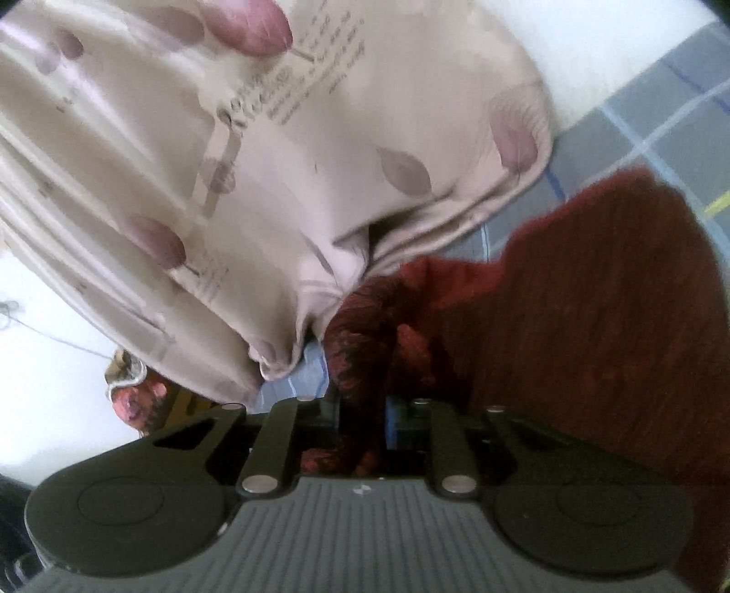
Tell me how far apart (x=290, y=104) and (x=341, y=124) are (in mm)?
65

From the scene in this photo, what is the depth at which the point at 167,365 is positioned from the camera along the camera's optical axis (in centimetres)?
115.5

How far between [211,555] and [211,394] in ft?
4.350

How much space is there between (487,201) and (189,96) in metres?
0.429

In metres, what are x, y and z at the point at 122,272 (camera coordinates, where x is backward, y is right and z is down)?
(-0.658, -0.554, -0.074)

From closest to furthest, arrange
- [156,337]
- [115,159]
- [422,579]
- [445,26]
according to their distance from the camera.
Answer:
[422,579] → [445,26] → [115,159] → [156,337]

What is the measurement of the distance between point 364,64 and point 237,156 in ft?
0.813

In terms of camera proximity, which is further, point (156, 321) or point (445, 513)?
point (156, 321)

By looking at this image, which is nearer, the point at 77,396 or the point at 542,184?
the point at 542,184

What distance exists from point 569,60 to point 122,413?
1.667 metres

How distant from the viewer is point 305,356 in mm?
648

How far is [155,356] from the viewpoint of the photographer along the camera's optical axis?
1141mm

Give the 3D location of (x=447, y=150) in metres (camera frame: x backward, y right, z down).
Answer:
(-0.381, 0.114, -0.192)

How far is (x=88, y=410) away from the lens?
1.285 meters

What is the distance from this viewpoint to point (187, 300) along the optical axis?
749 millimetres

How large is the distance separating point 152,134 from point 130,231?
0.586 feet

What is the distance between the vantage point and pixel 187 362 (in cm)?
117.1

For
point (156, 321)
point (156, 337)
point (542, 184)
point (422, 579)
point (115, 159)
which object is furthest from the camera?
point (156, 337)

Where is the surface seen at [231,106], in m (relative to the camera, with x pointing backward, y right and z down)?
(-0.316, -0.142, -0.223)

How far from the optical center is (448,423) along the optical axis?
8.1cm

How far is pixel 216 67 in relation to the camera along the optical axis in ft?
0.955

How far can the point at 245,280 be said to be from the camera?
2.020 feet

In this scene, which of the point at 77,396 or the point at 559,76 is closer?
the point at 559,76
